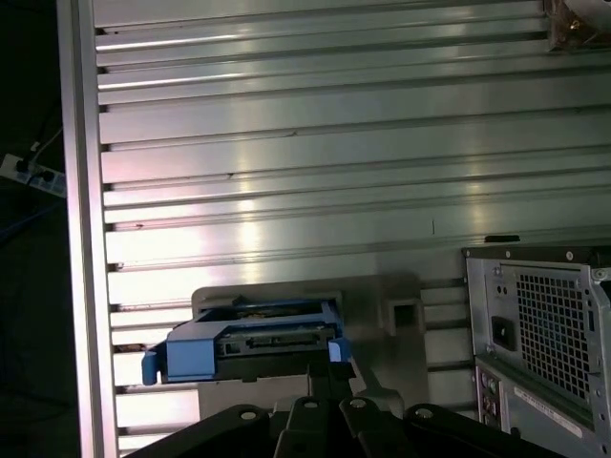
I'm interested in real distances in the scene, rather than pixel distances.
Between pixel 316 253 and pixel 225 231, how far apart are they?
92mm

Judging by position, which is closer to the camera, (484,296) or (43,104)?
(484,296)

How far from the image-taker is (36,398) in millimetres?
1207

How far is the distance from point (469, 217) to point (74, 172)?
0.39 meters

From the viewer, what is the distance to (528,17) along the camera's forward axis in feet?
1.24

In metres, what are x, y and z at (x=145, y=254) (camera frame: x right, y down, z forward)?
(-0.156, 0.021, 0.373)

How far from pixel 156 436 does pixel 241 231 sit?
21.6 cm

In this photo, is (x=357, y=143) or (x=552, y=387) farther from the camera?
(x=357, y=143)

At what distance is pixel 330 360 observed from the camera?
0.673ft

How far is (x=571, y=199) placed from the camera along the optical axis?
369mm

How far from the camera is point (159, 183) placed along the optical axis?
1.238 ft

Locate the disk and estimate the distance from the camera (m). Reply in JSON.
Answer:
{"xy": [253, 338], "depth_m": 0.217}

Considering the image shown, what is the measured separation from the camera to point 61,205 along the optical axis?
1216mm

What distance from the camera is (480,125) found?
374mm

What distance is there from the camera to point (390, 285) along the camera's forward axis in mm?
364

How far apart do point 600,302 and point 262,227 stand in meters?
0.27

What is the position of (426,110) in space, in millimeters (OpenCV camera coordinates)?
(122, -122, 375)

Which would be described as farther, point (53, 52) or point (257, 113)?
point (53, 52)
